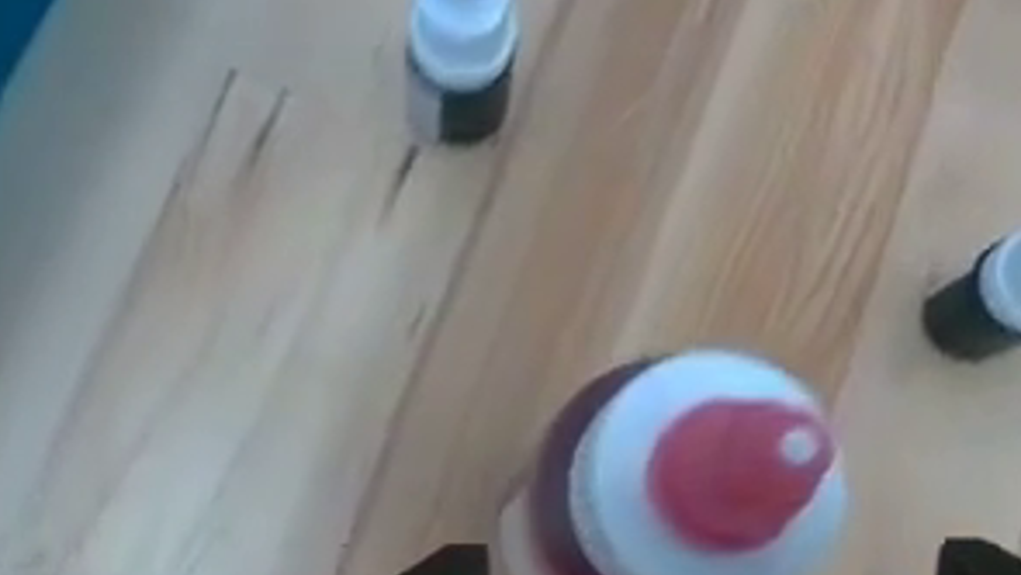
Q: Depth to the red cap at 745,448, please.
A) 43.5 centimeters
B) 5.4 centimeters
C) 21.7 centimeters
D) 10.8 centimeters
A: D) 10.8 centimeters
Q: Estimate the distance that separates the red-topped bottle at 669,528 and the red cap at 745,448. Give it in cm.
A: 1.2 centimeters
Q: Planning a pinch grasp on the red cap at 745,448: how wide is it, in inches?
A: 0.7 inches
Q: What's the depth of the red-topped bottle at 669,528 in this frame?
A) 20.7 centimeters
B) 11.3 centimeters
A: B) 11.3 centimeters
